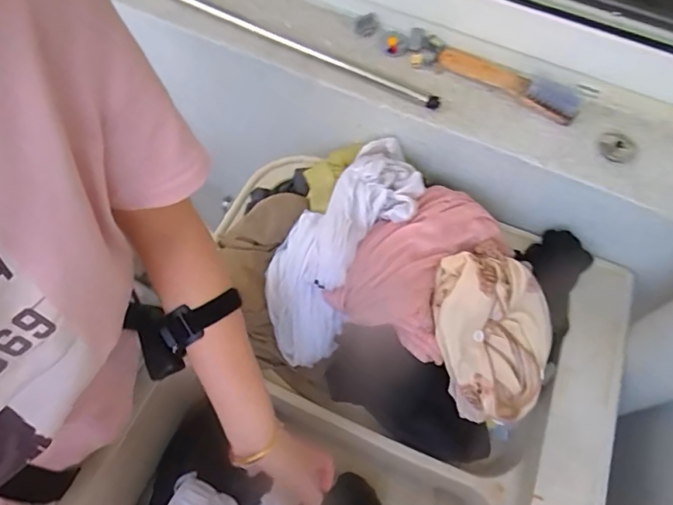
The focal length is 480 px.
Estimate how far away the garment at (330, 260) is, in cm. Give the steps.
Edge pixels: (398, 141), (277, 346)
True span across the view ~ 31.9 cm
Span in pixels = sqrt((398 - 277)**2 + (346 - 141)**2) = 238 px
Depth = focal length * true span / span in pixels = 480 * 31.9 / 238 = 64.3 cm
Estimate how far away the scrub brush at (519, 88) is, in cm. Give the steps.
Edge pixels: (443, 47), (579, 112)
True span across the view ~ 21.0 cm
Span in pixels = sqrt((579 - 443)**2 + (112 - 47)**2) = 151 px
Depth = focal length * true span / span in pixels = 480 * 21.0 / 151 = 66.8 cm
